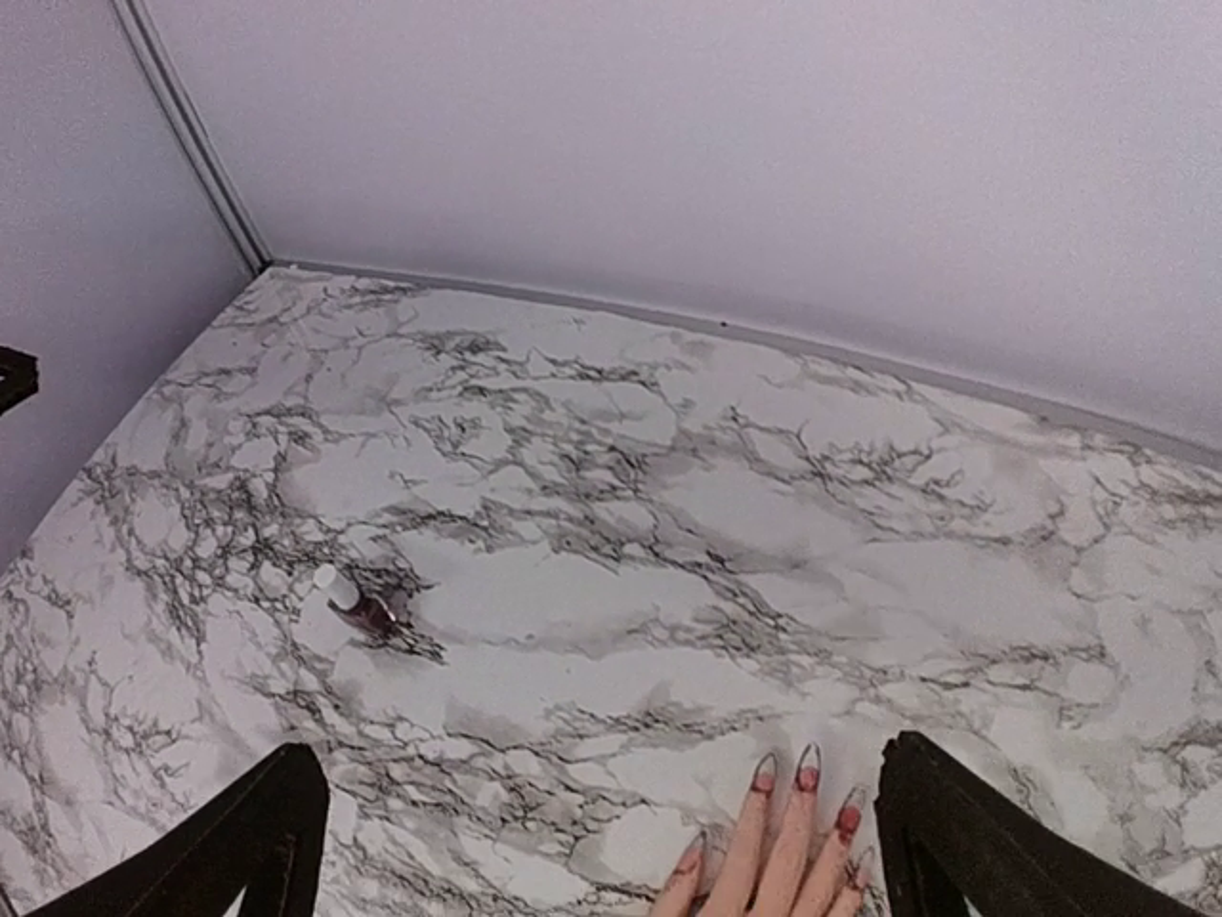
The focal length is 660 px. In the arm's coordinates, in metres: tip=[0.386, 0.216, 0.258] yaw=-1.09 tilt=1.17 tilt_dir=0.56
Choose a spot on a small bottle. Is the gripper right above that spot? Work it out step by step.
Small bottle: pixel (367, 612)
Spot straight below the gripper: (688, 874)
Error right in the image ≈ -0.189 m
Error up in the image ≈ 0.157 m
Image right, in the arm's axes = (cos(yaw), sin(yaw)) = (cos(-1.09), sin(-1.09)) = (0.462, -0.887)
Image up, in the arm's axes = (-sin(yaw), cos(yaw)) = (0.887, 0.462)
Move = error right × image right + error up × image up = -0.189 × (0.462, -0.887) + 0.157 × (0.887, 0.462) = (0.052, 0.240) m
New position = tip + move = (0.386, 0.216) + (0.052, 0.240) = (0.438, 0.456) m
Length of the move = √(0.052² + 0.240²) = 0.246 m
Lined up (within 0.02 m)? 0.246 ≥ 0.02, so no
